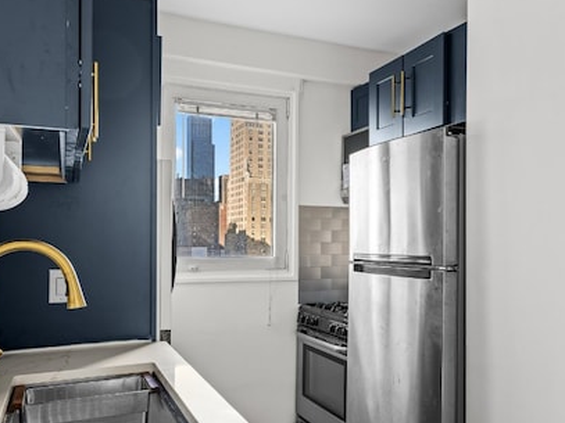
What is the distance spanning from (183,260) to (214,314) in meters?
0.37

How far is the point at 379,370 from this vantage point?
2.28 meters

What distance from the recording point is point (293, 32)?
3.41m

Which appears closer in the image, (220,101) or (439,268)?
(439,268)

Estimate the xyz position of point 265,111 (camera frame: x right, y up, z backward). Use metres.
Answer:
(-0.10, 0.63, -3.59)

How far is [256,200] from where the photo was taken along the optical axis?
3.56 metres

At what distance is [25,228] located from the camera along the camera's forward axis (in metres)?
2.04

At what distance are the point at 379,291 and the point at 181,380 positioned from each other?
1041 millimetres

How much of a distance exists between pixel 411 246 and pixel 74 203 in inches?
48.7

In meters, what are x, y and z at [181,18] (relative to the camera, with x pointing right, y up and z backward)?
(-0.56, 1.08, -3.25)

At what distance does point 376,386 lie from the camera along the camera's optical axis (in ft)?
7.52

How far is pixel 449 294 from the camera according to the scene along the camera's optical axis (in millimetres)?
1924

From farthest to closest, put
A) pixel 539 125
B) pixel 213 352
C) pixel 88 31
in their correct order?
pixel 213 352 > pixel 539 125 > pixel 88 31

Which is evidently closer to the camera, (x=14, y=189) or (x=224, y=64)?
(x=14, y=189)

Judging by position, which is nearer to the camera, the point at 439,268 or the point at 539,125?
the point at 539,125

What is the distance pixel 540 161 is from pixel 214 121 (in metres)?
2.27

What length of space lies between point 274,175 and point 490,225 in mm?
1952

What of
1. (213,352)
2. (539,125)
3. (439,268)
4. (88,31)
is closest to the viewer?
(88,31)

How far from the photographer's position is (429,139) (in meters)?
2.03

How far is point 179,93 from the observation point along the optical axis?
11.0 feet

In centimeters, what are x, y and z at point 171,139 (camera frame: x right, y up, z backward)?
(-63, 41, -331)

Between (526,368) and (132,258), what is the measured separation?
1.42 meters

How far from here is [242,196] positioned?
3.54m
